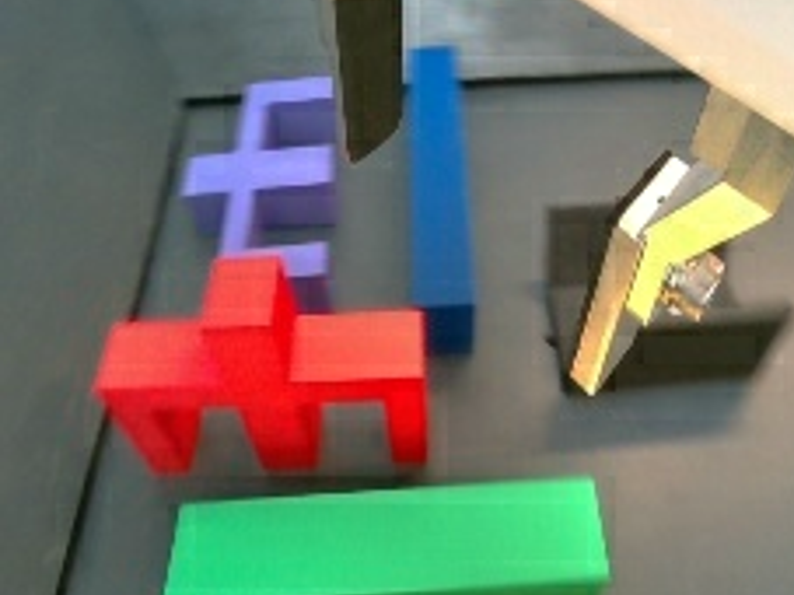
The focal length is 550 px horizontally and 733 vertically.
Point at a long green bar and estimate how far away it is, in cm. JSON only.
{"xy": [533, 547], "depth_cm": 24.9}
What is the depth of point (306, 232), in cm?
39.1
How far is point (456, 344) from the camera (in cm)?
33.7
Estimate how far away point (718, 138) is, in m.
0.10
